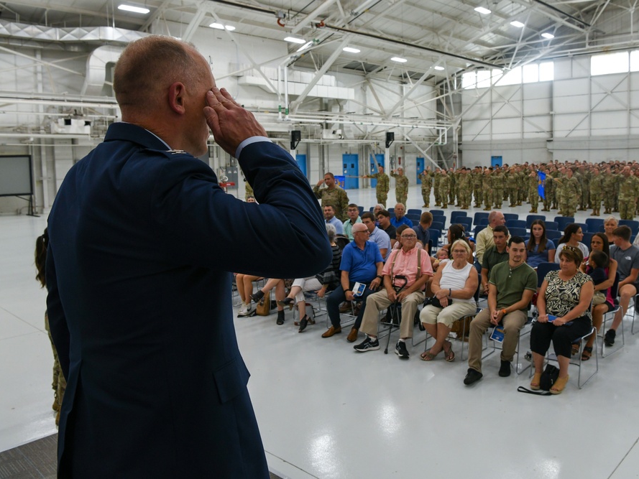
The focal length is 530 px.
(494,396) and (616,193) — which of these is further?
(616,193)

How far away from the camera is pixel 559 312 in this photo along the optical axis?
15.0ft

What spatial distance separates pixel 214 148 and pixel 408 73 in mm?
12919

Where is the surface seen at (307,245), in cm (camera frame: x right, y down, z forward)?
(-2, 1, 94)

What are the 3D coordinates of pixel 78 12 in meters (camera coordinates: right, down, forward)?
(-7.66, -7.23, 16.84)

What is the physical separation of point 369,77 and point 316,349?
80.3ft

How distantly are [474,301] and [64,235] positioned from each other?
578 cm

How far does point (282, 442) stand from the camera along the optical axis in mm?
3566

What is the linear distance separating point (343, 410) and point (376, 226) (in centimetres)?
353

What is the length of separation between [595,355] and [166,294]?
187 inches

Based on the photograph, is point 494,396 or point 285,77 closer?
point 494,396

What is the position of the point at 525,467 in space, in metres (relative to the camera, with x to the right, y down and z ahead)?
(1.23, 1.37, 3.16)

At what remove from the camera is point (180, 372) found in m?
0.96

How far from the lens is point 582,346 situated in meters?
4.93

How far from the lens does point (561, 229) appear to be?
31.1 ft

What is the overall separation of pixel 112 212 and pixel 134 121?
0.22 meters

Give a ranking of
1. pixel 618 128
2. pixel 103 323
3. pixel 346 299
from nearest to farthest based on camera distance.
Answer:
1. pixel 103 323
2. pixel 346 299
3. pixel 618 128

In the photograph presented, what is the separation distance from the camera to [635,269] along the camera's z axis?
223 inches

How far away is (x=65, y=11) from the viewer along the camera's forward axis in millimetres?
16800

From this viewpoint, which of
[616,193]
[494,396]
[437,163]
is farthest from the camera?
[437,163]

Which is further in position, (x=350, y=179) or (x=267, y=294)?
(x=350, y=179)

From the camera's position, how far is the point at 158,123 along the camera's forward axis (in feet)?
3.39

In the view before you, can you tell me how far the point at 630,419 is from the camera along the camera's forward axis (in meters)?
3.74
